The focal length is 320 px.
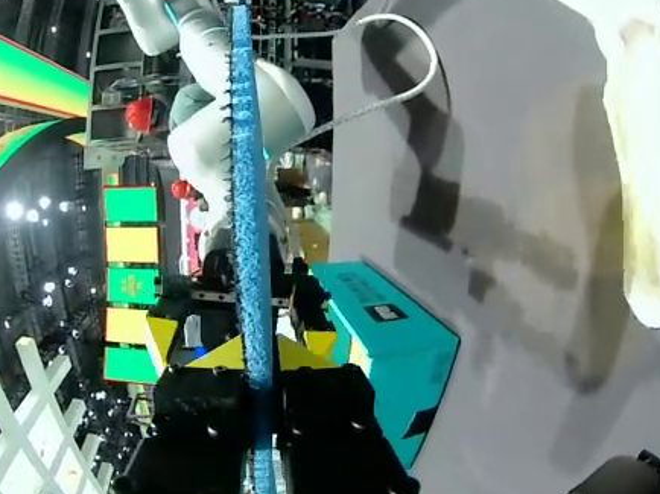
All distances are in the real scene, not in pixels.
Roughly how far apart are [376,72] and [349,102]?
17.4cm

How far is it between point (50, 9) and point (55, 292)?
5.423 metres

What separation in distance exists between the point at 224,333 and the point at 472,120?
37.9 cm

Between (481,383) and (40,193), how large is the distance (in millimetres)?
6371

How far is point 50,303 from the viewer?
4.327 metres

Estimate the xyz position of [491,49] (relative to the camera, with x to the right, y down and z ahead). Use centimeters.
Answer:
(21.1, -23.1, 30.4)

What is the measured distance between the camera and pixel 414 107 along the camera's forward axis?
49.9 centimetres

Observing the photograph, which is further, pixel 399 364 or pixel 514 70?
pixel 399 364

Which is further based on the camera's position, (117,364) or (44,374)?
(117,364)

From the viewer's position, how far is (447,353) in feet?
1.350

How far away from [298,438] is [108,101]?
96.25 inches

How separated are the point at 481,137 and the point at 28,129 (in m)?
5.879

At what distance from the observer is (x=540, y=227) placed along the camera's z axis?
0.285 metres

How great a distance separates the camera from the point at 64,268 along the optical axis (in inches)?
188.53

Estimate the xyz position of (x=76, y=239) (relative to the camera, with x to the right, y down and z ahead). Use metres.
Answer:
(-5.138, -0.047, 5.114)

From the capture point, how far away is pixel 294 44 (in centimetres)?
217.2

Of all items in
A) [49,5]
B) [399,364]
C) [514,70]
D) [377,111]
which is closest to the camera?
[514,70]

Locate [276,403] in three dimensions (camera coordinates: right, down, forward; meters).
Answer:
(-0.014, 0.046, 0.085)

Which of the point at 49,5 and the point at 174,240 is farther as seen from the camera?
the point at 174,240

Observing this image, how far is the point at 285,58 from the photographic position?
2.121m

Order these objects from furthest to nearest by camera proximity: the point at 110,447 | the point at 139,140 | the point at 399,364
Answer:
the point at 110,447 → the point at 139,140 → the point at 399,364

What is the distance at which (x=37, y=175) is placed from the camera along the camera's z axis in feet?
12.224

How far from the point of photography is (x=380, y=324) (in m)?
0.453
